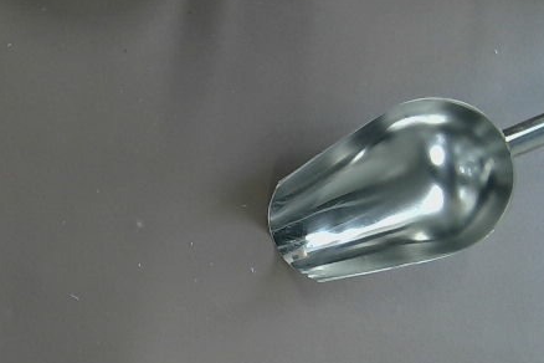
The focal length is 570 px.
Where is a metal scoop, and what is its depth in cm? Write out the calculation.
Position in the image: (395, 188)
Edge pixels: (418, 100), (449, 253)
Size in pixels = sqrt((449 - 418)**2 + (253 - 100)**2) = 156 px
Real size ~ 9.8 cm
Depth = focal length * real size / size in pixels = 570 * 9.8 / 156 = 35.8 cm
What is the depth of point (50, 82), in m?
0.386
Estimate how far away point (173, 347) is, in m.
0.378
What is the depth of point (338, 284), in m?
0.384
